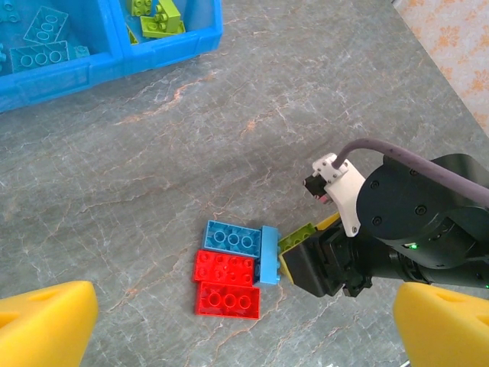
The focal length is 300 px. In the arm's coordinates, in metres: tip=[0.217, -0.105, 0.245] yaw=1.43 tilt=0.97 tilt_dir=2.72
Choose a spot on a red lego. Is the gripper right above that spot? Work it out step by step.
Red lego: pixel (218, 300)
Spot straight below the gripper: (159, 323)
Error right in the image ≈ 0.054 m
Error up in the image ≈ 0.022 m
Image right, in the arm's axes = (cos(yaw), sin(yaw)) = (cos(1.43), sin(1.43)) = (0.140, 0.990)
Image up, in the arm's axes = (-sin(yaw), cos(yaw)) = (-0.990, 0.140)
Move = error right · image right + error up · image up = 0.054 · (0.140, 0.990) + 0.022 · (-0.990, 0.140) = (-0.014, 0.057) m
Goal = tip + move = (0.217, -0.105) + (-0.014, 0.057) = (0.203, -0.048) m
Length of the move = √((-0.014)² + 0.057²) = 0.059 m
Lined up (within 0.02 m)? 0.059 ≥ 0.02, so no
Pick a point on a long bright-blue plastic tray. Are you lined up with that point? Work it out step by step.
Long bright-blue plastic tray: pixel (97, 21)
Spot straight below the gripper: (159, 323)
Error right in the image ≈ -0.109 m
Error up in the image ≈ 0.297 m
Image right, in the arm's axes = (cos(yaw), sin(yaw)) = (cos(1.43), sin(1.43)) = (0.140, 0.990)
Image up, in the arm's axes = (-sin(yaw), cos(yaw)) = (-0.990, 0.140)
Move = error right · image right + error up · image up = -0.109 · (0.140, 0.990) + 0.297 · (-0.990, 0.140) = (-0.309, -0.066) m
Goal = tip + move = (0.217, -0.105) + (-0.309, -0.066) = (-0.092, -0.171) m
Length of the move = √((-0.309)² + (-0.066)²) = 0.316 m
Lined up (within 0.02 m)? 0.316 ≥ 0.02, so no
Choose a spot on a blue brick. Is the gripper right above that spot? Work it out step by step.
Blue brick: pixel (228, 238)
Spot straight below the gripper: (159, 323)
Error right in the image ≈ 0.063 m
Error up in the image ≈ 0.085 m
Image right, in the arm's axes = (cos(yaw), sin(yaw)) = (cos(1.43), sin(1.43)) = (0.140, 0.990)
Image up, in the arm's axes = (-sin(yaw), cos(yaw)) = (-0.990, 0.140)
Move = error right · image right + error up · image up = 0.063 · (0.140, 0.990) + 0.085 · (-0.990, 0.140) = (-0.075, 0.074) m
Goal = tip + move = (0.217, -0.105) + (-0.075, 0.074) = (0.142, -0.031) m
Length of the move = √((-0.075)² + 0.074²) = 0.105 m
Lined up (within 0.02 m)? 0.105 ≥ 0.02, so no
